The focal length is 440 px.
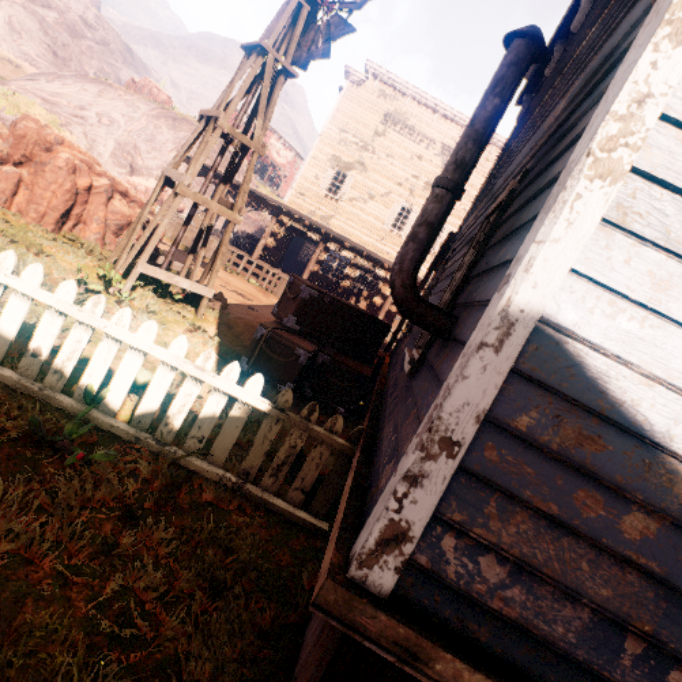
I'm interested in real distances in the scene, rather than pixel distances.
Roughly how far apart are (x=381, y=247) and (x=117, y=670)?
22.7 meters

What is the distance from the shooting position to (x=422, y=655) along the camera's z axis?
1.69 m

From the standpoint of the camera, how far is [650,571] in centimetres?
165

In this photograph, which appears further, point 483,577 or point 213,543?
point 213,543

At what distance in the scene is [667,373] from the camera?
1591mm

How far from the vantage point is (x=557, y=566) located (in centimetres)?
170

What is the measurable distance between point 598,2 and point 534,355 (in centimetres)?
552

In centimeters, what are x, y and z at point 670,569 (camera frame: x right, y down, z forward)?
(120, 83, 165)

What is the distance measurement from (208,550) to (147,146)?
36633mm

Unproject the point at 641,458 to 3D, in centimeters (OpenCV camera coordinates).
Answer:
(111, 43, 164)

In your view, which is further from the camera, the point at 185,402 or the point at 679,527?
the point at 185,402

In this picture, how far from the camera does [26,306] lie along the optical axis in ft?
11.7

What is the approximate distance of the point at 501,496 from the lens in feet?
5.64

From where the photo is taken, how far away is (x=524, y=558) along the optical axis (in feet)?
5.60

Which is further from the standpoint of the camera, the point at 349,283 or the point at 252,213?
the point at 252,213

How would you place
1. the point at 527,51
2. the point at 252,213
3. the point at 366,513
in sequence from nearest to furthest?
the point at 366,513
the point at 527,51
the point at 252,213

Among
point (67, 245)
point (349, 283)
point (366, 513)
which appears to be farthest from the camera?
point (349, 283)

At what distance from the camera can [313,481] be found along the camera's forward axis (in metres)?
3.93

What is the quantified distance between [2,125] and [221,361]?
24.9ft

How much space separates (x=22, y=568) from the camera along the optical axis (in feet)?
7.94

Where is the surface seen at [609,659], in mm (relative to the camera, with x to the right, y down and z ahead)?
(995, 1172, 1701)

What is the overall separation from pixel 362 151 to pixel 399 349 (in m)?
18.6

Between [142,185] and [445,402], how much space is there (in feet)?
89.4
